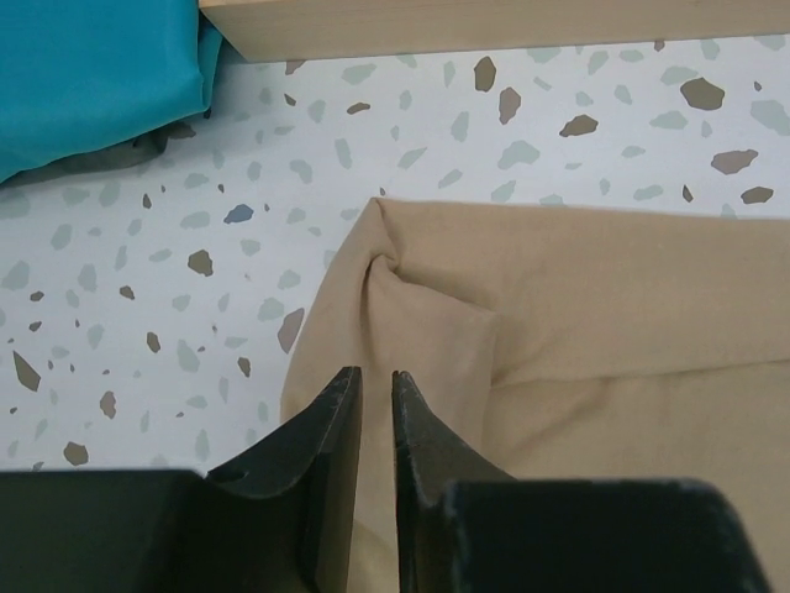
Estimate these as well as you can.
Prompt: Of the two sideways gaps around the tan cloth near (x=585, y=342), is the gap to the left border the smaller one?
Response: no

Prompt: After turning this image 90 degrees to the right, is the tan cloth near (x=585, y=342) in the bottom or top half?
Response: bottom

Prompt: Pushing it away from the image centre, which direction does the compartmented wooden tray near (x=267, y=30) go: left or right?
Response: left

